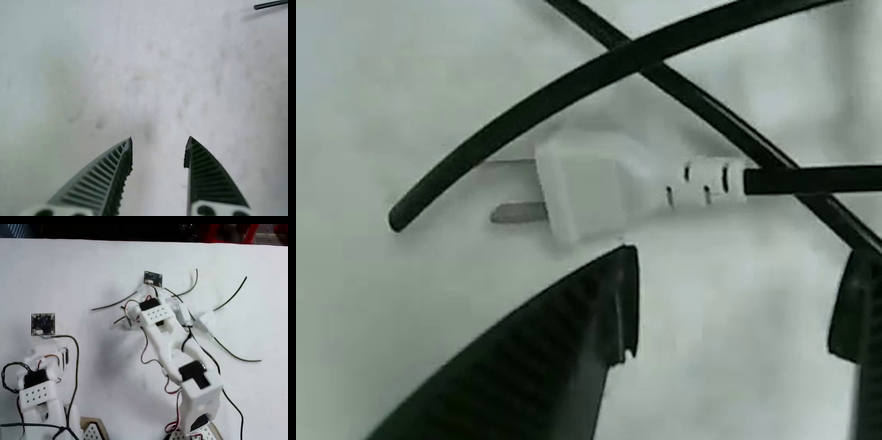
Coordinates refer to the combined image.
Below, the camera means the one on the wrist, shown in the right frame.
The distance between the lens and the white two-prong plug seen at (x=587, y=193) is 6 in.
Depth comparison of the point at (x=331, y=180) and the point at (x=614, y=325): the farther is the point at (x=331, y=180).
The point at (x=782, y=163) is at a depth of 5 in.
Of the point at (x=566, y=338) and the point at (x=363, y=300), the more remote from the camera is the point at (x=363, y=300).
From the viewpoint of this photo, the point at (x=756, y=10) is 4 in away.
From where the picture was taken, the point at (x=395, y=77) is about 7 in away.
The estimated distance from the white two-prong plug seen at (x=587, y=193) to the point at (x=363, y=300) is 3 in.
